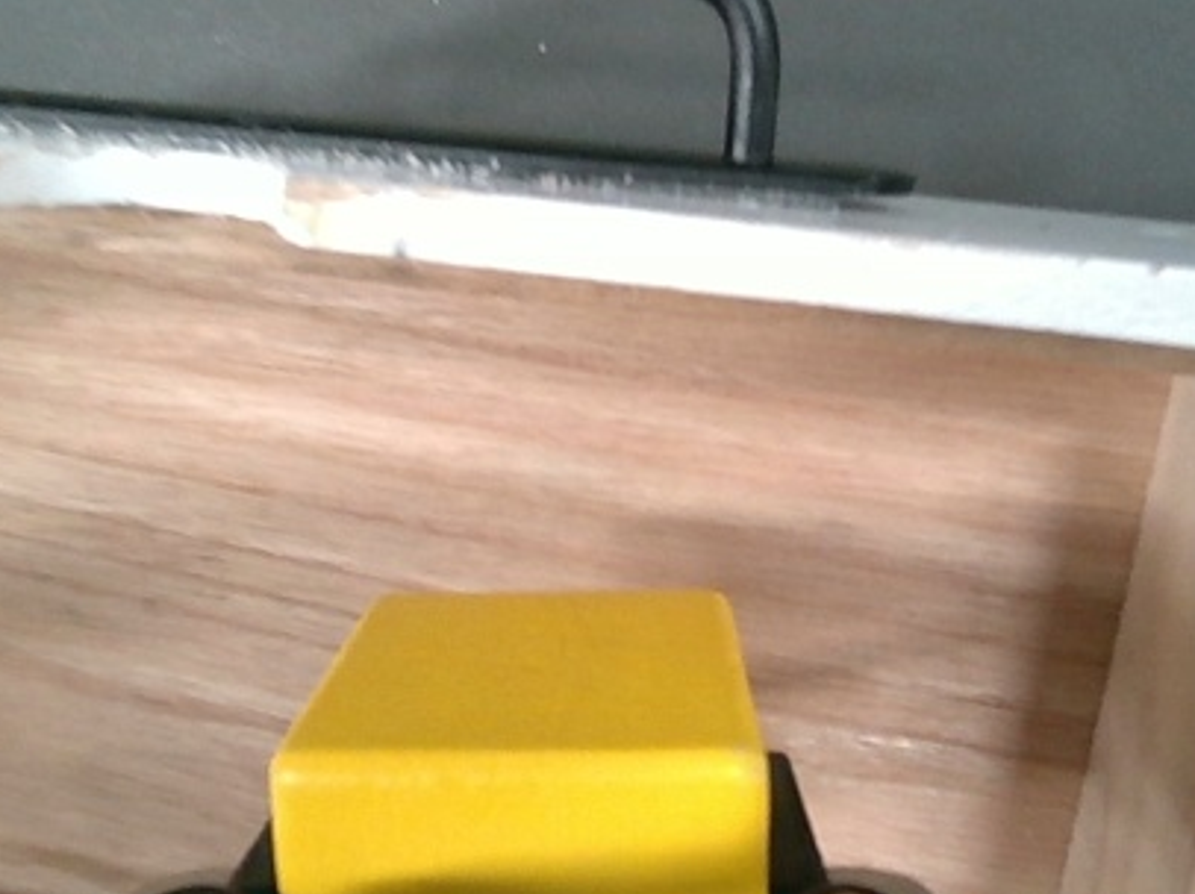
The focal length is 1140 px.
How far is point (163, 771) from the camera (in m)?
0.243
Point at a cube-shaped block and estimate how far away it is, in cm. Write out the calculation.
Location: (522, 780)
Opposite edges: (278, 858), (766, 858)
Size in pixels = 766 - 278 = 488 px
True size: about 4.8 cm
Depth = focal length * true size / size in pixels = 1140 * 4.8 / 488 = 11.2 cm
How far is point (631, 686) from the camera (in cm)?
12.5
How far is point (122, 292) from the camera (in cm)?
21.4
